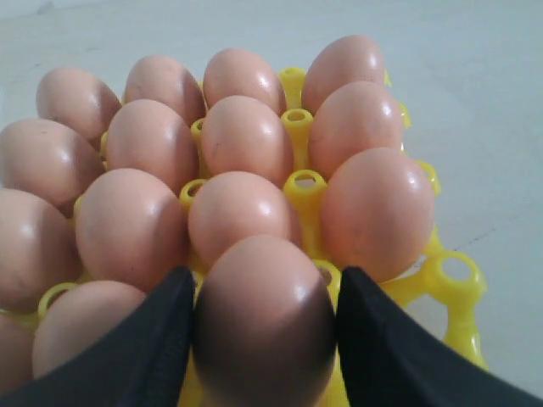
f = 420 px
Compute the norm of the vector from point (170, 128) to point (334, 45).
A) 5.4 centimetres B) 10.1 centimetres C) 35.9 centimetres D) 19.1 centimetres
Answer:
B
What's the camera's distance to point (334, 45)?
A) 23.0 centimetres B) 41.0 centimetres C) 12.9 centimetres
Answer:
A
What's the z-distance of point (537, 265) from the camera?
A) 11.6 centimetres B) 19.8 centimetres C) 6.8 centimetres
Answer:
B
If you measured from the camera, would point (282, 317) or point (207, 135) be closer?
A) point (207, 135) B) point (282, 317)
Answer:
B
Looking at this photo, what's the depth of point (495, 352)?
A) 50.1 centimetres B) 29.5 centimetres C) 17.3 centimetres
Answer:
C
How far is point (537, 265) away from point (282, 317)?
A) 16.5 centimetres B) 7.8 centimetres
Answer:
A
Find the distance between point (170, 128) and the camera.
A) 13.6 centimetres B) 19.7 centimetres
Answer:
B
